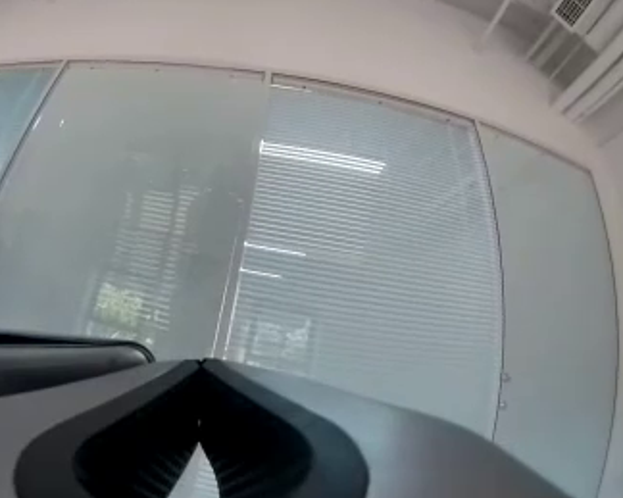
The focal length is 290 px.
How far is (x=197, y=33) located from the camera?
1.347 meters

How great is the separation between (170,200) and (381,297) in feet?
3.013

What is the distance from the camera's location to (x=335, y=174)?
1.293 m

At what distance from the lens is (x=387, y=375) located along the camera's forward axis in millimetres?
1117

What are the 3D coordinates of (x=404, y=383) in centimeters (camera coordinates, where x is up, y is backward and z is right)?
(-50.5, -113.1, 37.4)

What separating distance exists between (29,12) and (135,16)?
1.101m

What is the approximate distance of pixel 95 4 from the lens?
4.117 ft

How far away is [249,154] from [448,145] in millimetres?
1075

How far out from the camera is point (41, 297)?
79.3cm

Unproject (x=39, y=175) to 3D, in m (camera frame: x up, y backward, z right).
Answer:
(0.320, -0.892, -1.199)

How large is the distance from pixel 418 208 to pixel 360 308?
53.7 cm

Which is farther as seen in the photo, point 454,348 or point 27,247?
point 454,348

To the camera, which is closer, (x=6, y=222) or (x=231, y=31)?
(x=6, y=222)

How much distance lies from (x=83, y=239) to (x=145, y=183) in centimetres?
35.1

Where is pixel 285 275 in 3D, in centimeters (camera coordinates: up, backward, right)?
(-10.1, -110.5, -9.4)

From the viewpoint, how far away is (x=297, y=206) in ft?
3.923

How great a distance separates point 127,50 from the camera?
3.929 feet

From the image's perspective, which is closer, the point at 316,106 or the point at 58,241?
the point at 58,241

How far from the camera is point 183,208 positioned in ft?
3.460

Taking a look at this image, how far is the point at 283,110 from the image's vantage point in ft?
4.346

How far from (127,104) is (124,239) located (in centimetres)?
72.4
